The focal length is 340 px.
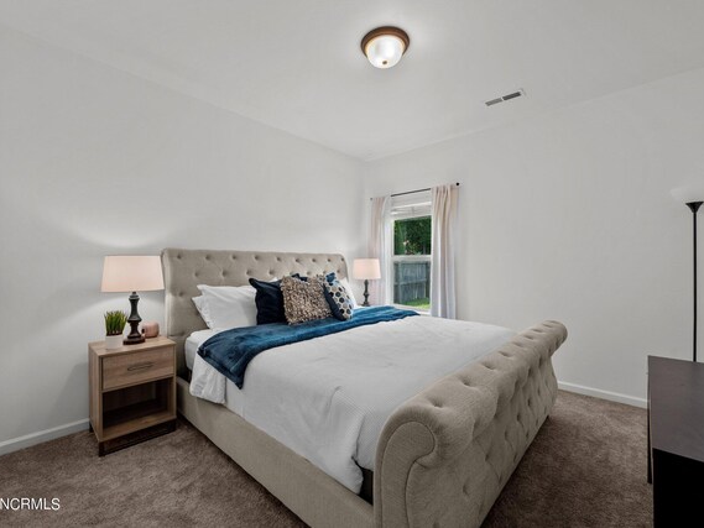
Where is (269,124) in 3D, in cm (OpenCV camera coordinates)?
(-88, -149, 355)

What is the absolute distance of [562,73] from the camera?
2626 mm

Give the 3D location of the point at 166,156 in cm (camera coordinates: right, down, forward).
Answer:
(-155, -90, 278)

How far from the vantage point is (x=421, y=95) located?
9.77ft

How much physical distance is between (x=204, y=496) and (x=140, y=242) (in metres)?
1.88

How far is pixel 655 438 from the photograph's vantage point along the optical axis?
0.94m

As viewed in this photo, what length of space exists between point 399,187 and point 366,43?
2298mm

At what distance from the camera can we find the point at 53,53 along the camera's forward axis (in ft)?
7.36

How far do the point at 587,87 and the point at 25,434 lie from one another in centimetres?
484

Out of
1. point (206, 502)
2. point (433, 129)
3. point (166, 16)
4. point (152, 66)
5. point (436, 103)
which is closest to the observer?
point (206, 502)

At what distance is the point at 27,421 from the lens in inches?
83.7

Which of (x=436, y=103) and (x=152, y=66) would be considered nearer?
(x=152, y=66)

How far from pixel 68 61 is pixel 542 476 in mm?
4008

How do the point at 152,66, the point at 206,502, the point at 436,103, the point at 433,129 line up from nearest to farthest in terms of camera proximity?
the point at 206,502 → the point at 152,66 → the point at 436,103 → the point at 433,129

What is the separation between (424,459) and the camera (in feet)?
3.22

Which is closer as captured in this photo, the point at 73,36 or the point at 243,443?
the point at 243,443

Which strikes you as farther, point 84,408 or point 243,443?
point 84,408

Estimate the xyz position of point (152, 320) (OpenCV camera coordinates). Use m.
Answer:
(-1.60, 0.46, 2.67)

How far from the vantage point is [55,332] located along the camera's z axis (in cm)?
223

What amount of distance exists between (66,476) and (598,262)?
409 centimetres

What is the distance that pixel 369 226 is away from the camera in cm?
473

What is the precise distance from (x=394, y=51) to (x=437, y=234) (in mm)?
2127

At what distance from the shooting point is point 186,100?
290cm
